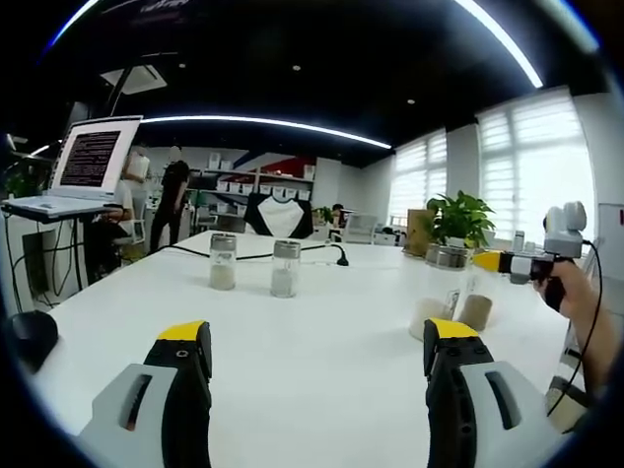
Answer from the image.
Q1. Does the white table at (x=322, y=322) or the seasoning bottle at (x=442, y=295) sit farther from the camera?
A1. the white table

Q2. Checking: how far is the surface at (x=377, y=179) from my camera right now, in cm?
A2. 463.2 centimetres

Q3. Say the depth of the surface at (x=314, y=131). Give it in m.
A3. 4.180 metres

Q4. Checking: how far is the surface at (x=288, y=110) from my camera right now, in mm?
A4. 3182 millimetres

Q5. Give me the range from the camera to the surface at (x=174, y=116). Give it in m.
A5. 2.970 metres

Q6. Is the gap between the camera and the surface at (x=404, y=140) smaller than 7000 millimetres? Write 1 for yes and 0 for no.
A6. 1

